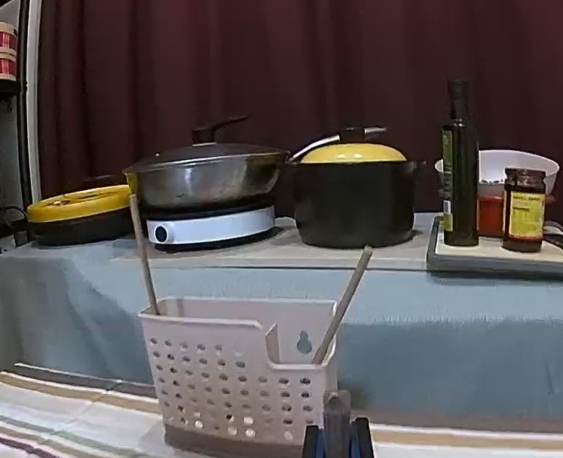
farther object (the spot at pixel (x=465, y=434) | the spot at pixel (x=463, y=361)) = the spot at pixel (x=463, y=361)
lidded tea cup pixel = not visible
